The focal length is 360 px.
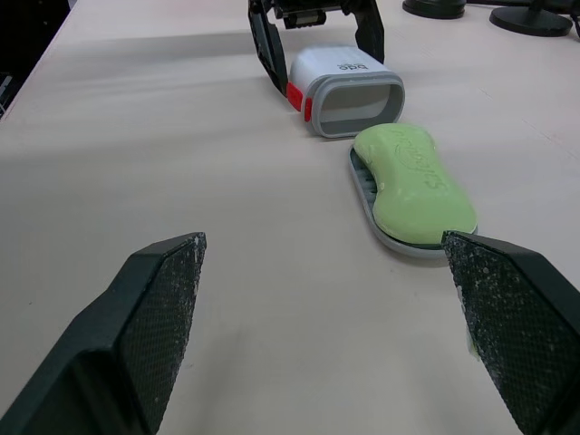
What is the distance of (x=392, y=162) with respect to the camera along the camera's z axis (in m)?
0.198

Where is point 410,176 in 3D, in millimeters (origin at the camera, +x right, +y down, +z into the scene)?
(64, -22, 189)

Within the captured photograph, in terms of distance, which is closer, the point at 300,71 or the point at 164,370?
the point at 164,370

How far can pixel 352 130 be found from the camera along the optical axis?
0.264 m

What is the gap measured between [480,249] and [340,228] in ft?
0.372

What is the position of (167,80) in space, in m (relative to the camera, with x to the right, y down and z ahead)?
(-0.114, -0.126, 0.322)

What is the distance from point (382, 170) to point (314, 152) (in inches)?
2.63

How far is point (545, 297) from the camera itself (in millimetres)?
63

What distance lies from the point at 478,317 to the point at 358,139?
159 mm

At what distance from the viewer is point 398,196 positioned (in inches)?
7.20

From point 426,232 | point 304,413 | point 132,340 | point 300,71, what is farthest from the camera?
point 300,71

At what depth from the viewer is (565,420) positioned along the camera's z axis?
6.1 centimetres

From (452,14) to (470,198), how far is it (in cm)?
41.5

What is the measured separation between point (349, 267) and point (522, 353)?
10.5cm

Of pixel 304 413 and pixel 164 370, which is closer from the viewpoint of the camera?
pixel 164 370

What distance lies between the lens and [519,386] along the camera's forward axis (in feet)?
0.229

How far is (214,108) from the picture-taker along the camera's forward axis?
0.288m

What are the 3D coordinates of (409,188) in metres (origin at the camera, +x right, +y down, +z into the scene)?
(0.061, -0.015, 0.183)

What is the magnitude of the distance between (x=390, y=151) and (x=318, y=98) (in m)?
0.070

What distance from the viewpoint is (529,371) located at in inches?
2.63

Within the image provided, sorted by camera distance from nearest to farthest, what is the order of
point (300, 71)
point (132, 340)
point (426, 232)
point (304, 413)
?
point (132, 340) < point (304, 413) < point (426, 232) < point (300, 71)

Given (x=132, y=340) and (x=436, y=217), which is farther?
(x=436, y=217)

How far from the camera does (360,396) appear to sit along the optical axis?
0.127 meters
